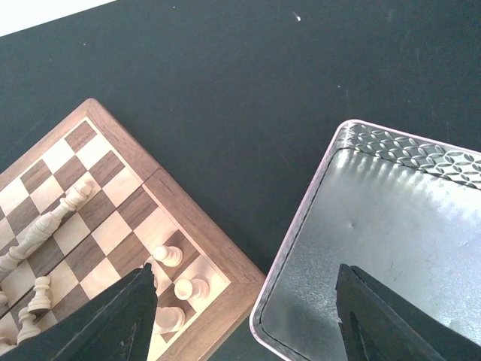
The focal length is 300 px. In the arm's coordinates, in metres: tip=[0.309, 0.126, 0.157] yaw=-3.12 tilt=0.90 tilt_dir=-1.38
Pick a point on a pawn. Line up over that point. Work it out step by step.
Pawn: at (169, 255)
Where the gripper would land: (283, 302)
Error right in the picture ≈ -0.080 m
Error up in the picture ≈ 0.032 m
Picture right, in the arm's axes = (cos(yaw), sin(yaw)) = (cos(-3.12), sin(-3.12)) = (-1.000, -0.022)
Picture up, in the arm's axes = (-sin(yaw), cos(yaw)) = (0.022, -1.000)
Move = error right × picture right + error up × picture up = -0.080 × (-1.000, -0.022) + 0.032 × (0.022, -1.000) = (0.081, -0.030) m
New position = tip + move = (0.309, 0.126) + (0.081, -0.030) = (0.390, 0.096) m
Distance to move = √(0.081² + (-0.030)²) = 0.086 m
Already lined up (within 0.02 m)? 0.086 ≥ 0.02, so no
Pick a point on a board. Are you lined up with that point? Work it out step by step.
Board: at (136, 210)
Where the gripper would land: (283, 302)
Error right in the picture ≈ -0.123 m
Error up in the picture ≈ 0.075 m
Picture right, in the arm's axes = (cos(yaw), sin(yaw)) = (cos(-3.12), sin(-3.12)) = (-1.000, -0.022)
Picture up, in the arm's axes = (-sin(yaw), cos(yaw)) = (0.022, -1.000)
Move = error right × picture right + error up × picture up = -0.123 × (-1.000, -0.022) + 0.075 × (0.022, -1.000) = (0.125, -0.072) m
New position = tip + move = (0.309, 0.126) + (0.125, -0.072) = (0.434, 0.054) m
Distance to move = √(0.125² + (-0.072)²) = 0.144 m
Lined up (within 0.02 m)? 0.144 ≥ 0.02, so no
